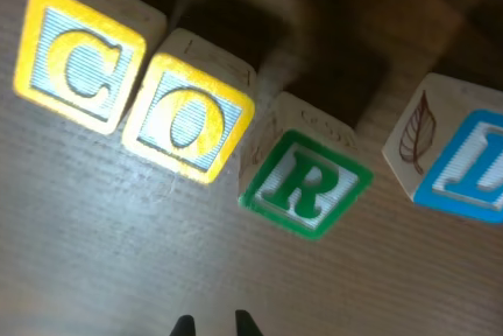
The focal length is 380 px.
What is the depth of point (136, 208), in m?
0.160
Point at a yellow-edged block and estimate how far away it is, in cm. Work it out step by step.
Location: (90, 39)
Edge pixels: (25, 22), (136, 75)
Apparent size = √((136 - 25)² + (75 - 22)²) = 123 px
True size ≈ 2.9 cm
Distance = focal length × true size / apparent size = 380 × 2.9 / 123 = 9.0 cm
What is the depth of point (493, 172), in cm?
10.2
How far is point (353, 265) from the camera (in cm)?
16.6
